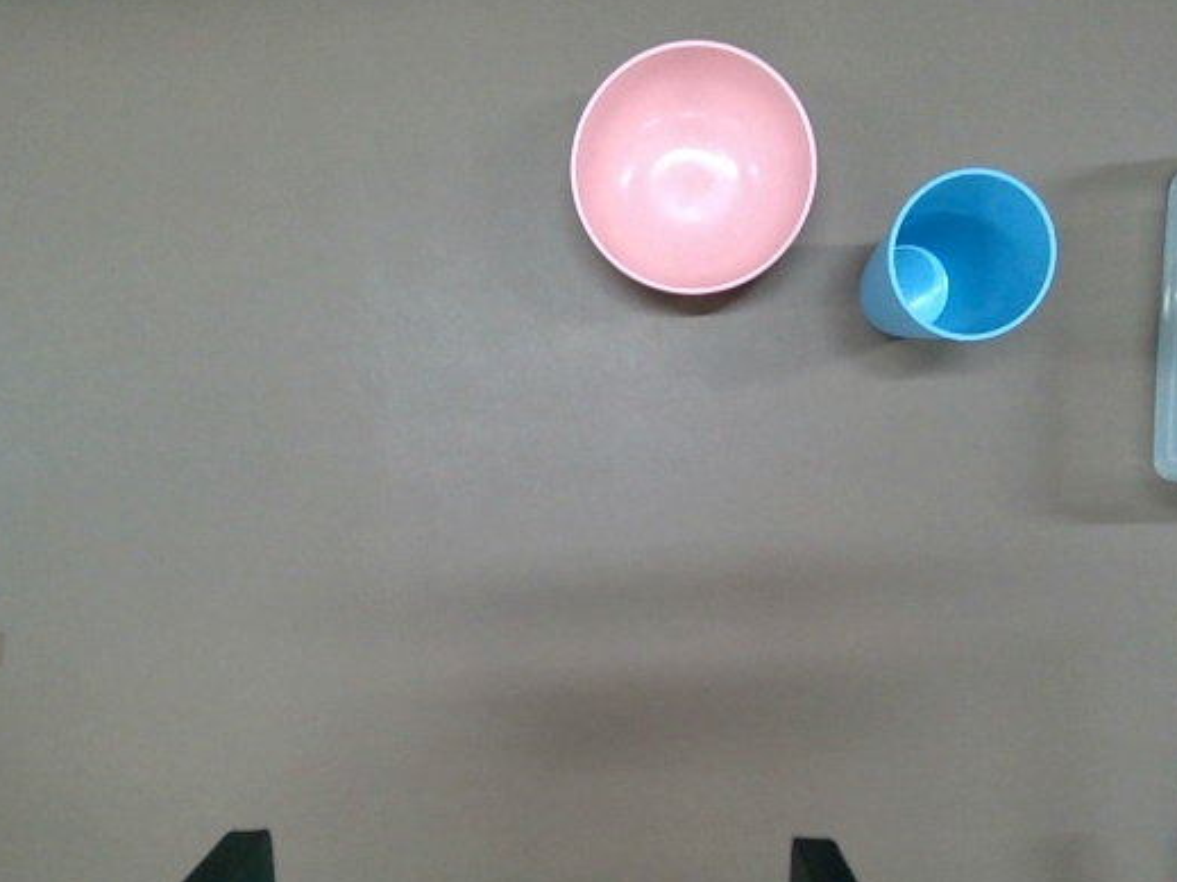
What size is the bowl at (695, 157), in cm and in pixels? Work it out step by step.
Real size ≈ 13.5 cm
Edges: (693, 41), (693, 293)
Apparent size = 293 - 41 = 252 px
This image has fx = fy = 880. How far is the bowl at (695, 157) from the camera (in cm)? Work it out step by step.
Depth = focal length × real size / apparent size = 880 × 13.5 / 252 = 47.1 cm
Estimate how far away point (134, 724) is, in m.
0.579
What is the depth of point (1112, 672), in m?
0.560
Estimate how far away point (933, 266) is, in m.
0.531
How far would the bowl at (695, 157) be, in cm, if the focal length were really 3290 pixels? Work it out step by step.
Depth = focal length × real size / apparent size = 3290 × 13.5 / 252 = 176.2 cm
